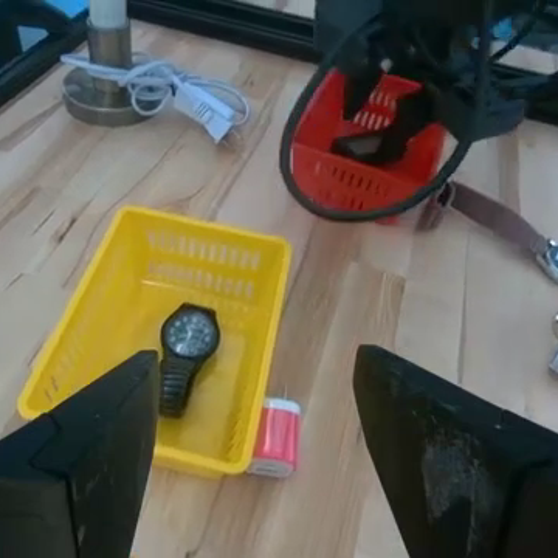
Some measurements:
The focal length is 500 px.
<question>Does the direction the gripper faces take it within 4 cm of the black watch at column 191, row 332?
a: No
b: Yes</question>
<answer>a</answer>
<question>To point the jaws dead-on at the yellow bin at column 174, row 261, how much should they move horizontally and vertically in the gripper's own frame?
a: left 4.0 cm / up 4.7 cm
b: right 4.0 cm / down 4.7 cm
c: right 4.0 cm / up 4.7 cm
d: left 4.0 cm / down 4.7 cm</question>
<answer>d</answer>
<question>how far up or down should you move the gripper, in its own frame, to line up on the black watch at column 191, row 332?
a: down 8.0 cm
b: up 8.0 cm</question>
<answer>a</answer>
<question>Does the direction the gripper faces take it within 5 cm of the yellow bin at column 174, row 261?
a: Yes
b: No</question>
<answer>b</answer>
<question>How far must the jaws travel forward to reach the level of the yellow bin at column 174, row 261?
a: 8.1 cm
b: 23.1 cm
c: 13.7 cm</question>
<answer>b</answer>
